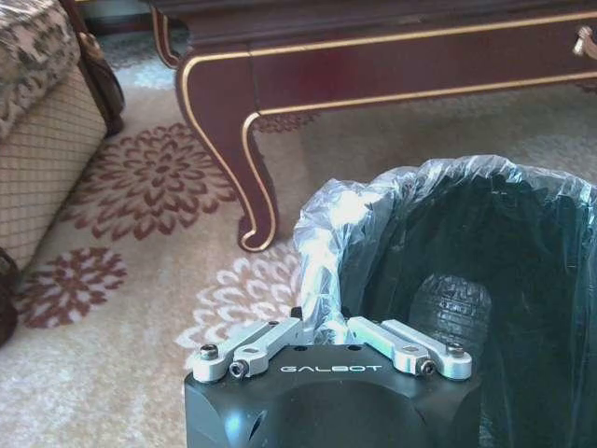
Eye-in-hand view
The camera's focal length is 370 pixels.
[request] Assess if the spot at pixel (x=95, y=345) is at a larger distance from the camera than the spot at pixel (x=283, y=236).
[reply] No.
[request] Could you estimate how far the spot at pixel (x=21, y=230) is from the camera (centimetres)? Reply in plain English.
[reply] It's roughly 76.5 cm from the lens.
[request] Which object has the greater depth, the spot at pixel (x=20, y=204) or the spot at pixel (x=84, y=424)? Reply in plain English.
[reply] The spot at pixel (x=20, y=204).
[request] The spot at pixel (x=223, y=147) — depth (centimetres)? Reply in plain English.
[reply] Estimated at 63.8 cm.
